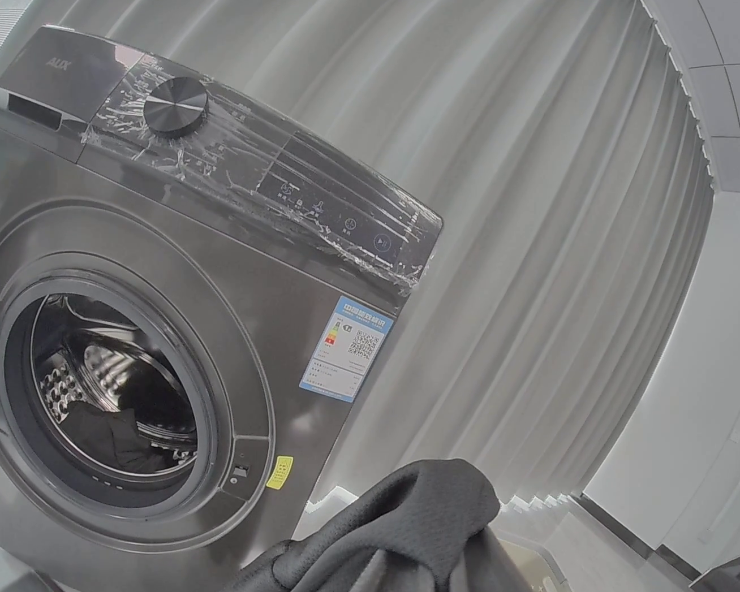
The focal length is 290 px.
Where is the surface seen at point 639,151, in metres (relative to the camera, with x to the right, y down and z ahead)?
(1.170, -0.731, 0.937)

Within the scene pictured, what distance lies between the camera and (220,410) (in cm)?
30.3

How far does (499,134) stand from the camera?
2.539ft

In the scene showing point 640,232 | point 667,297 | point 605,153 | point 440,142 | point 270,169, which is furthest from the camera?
point 667,297

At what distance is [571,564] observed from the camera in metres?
0.804

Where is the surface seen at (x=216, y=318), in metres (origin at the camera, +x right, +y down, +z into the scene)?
(-0.153, 0.019, 0.285)

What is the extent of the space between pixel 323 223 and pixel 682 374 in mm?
2465

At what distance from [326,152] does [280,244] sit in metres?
0.099

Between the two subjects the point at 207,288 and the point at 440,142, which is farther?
the point at 440,142

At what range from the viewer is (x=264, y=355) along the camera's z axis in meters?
0.299

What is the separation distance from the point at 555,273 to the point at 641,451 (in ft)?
5.598

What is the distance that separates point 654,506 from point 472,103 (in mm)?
2493

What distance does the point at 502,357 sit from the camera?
92.8cm

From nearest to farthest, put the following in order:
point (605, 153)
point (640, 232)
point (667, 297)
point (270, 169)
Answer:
point (270, 169) < point (605, 153) < point (640, 232) < point (667, 297)

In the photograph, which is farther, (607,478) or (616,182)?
(607,478)

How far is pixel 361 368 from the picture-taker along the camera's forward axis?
32.8cm

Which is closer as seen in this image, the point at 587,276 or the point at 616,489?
the point at 587,276

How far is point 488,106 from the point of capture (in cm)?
79.2

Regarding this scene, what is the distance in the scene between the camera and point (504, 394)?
3.220 ft

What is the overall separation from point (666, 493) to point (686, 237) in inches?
69.38

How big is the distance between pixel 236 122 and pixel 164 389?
545 millimetres

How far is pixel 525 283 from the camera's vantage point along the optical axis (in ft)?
2.947

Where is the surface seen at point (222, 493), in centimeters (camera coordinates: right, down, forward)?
(-20.2, 24.0, 31.4)
